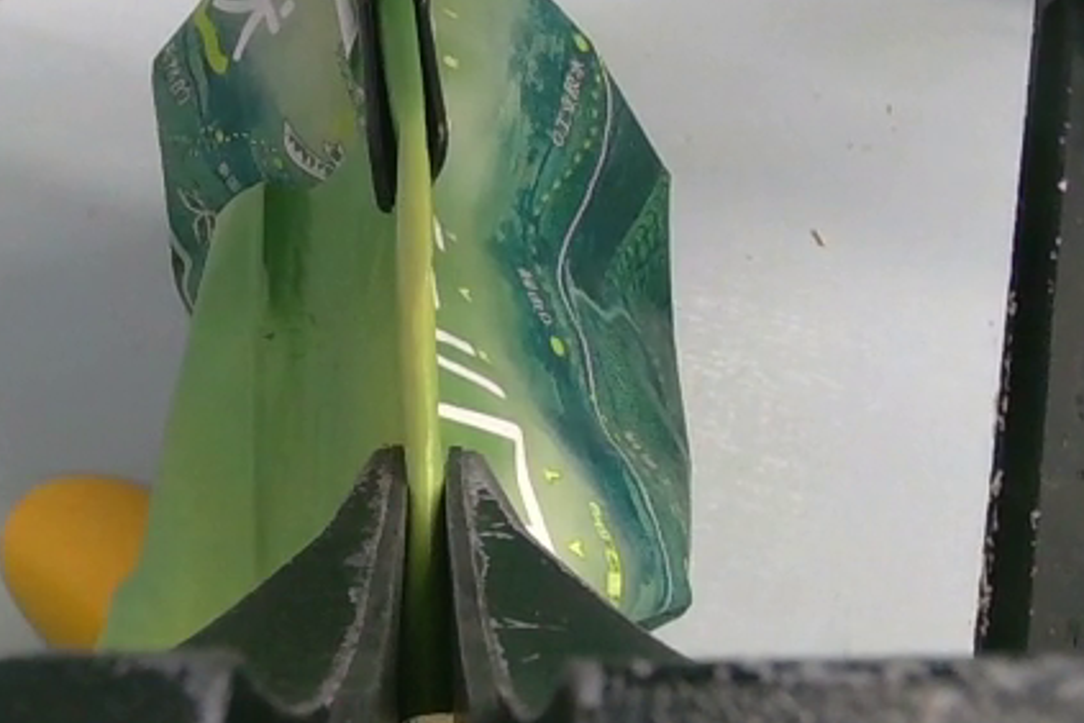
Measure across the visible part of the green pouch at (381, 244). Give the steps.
Actual span ≈ 13.5 cm
Endpoints: (172, 244), (667, 244)
Apparent span = 667 − 172 = 495 px
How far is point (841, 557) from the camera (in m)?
0.345
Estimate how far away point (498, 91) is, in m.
0.223
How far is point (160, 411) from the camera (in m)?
0.341
